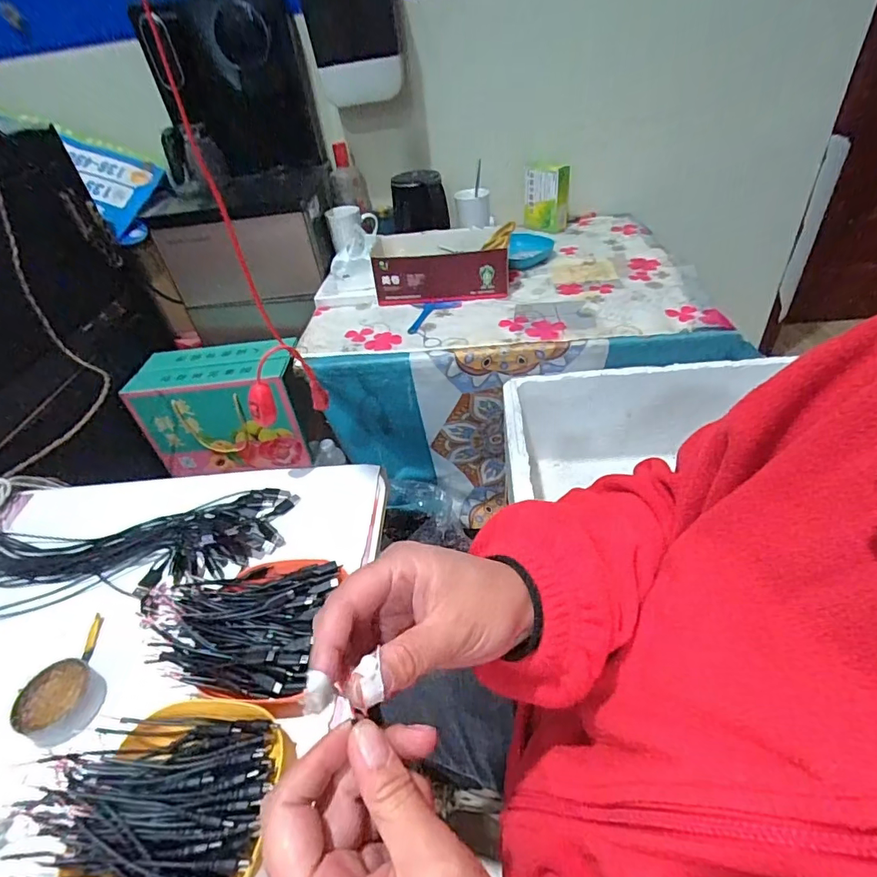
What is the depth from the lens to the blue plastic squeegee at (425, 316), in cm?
90.6
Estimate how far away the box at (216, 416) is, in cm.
108.0
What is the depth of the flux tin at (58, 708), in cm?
43.8
